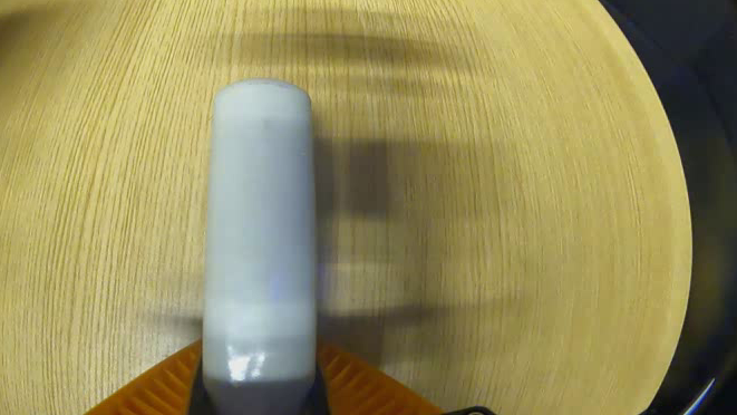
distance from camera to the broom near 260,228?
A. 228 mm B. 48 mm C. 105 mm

C

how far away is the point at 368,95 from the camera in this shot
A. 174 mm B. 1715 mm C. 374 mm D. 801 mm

A

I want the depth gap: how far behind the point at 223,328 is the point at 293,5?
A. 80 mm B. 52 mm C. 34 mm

A

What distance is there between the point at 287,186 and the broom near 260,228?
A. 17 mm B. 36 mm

A

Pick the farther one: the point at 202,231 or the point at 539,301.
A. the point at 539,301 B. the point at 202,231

A

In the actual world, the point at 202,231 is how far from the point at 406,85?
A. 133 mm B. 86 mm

A

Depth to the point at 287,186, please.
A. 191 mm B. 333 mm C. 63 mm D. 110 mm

D

